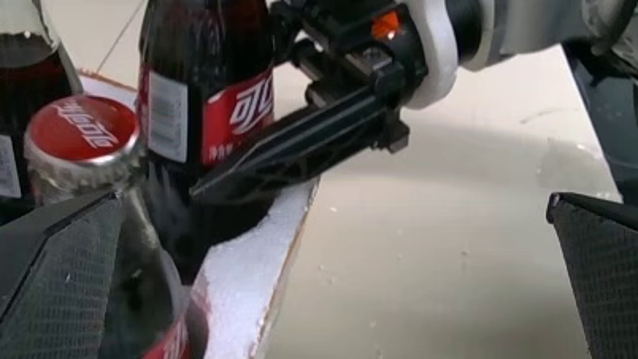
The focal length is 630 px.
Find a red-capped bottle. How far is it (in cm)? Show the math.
Position in the image: (205, 38)
Edge pixels: (142, 58), (272, 58)
Size in the image = 272 - 142 = 130 px
Physical size: about 4.5 cm
Depth = focal length * physical size / size in the image = 630 * 4.5 / 130 = 21.8 cm
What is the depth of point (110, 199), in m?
0.096
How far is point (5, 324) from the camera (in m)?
0.063
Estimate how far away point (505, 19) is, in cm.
26.8
